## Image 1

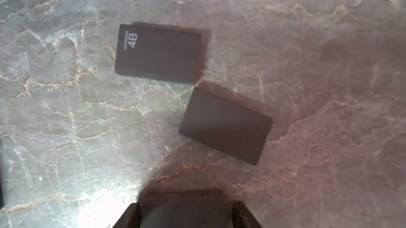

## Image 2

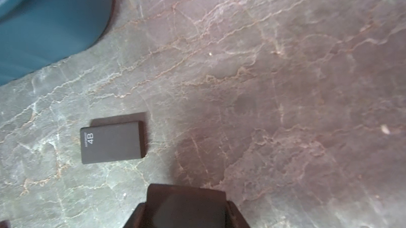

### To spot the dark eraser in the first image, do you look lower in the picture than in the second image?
No.

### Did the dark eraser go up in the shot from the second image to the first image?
Yes.

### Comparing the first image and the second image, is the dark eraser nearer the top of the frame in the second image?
No.

